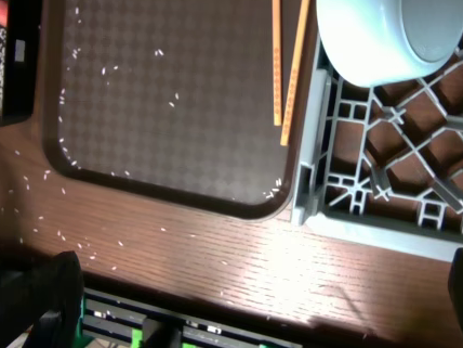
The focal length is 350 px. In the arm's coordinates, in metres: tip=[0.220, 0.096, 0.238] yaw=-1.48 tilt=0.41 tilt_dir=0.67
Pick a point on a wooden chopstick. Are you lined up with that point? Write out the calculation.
Wooden chopstick: pixel (306, 5)
Going straight down, the gripper lands at: (331, 168)
Offset right in the picture ≈ -0.026 m
Offset up in the picture ≈ 0.147 m
Picture right, in the arm's axes = (cos(yaw), sin(yaw)) = (cos(-1.48), sin(-1.48)) = (0.091, -0.996)
Picture up, in the arm's axes = (-sin(yaw), cos(yaw)) = (0.996, 0.091)
Move = offset right × picture right + offset up × picture up = -0.026 × (0.091, -0.996) + 0.147 × (0.996, 0.091) = (0.144, 0.039) m
Goal = tip + move = (0.220, 0.096) + (0.144, 0.039) = (0.364, 0.135) m
Length of the move = √(0.144² + 0.039²) = 0.149 m
Lined up (within 0.02 m)? 0.149 ≥ 0.02, so no
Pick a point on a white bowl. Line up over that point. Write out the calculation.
White bowl: pixel (393, 0)
Going straight down, the gripper lands at: (331, 168)
Offset right in the picture ≈ 0.040 m
Offset up in the picture ≈ 0.110 m
Picture right, in the arm's axes = (cos(yaw), sin(yaw)) = (cos(-1.48), sin(-1.48)) = (0.091, -0.996)
Picture up, in the arm's axes = (-sin(yaw), cos(yaw)) = (0.996, 0.091)
Move = offset right × picture right + offset up × picture up = 0.040 × (0.091, -0.996) + 0.110 × (0.996, 0.091) = (0.113, -0.030) m
Goal = tip + move = (0.220, 0.096) + (0.113, -0.030) = (0.333, 0.066) m
Length of the move = √(0.113² + (-0.030)²) = 0.117 m
Lined up before moving (within 0.02 m)? 0.117 ≥ 0.02, so no
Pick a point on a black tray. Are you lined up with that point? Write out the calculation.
Black tray: pixel (183, 7)
Going straight down, the gripper lands at: (331, 168)
Offset right in the picture ≈ -0.150 m
Offset up in the picture ≈ 0.156 m
Picture right, in the arm's axes = (cos(yaw), sin(yaw)) = (cos(-1.48), sin(-1.48)) = (0.091, -0.996)
Picture up, in the arm's axes = (-sin(yaw), cos(yaw)) = (0.996, 0.091)
Move = offset right × picture right + offset up × picture up = -0.150 × (0.091, -0.996) + 0.156 × (0.996, 0.091) = (0.142, 0.164) m
Goal = tip + move = (0.220, 0.096) + (0.142, 0.164) = (0.362, 0.260) m
Length of the move = √(0.142² + 0.164²) = 0.217 m
Lined up (within 0.02 m)? 0.217 ≥ 0.02, so no
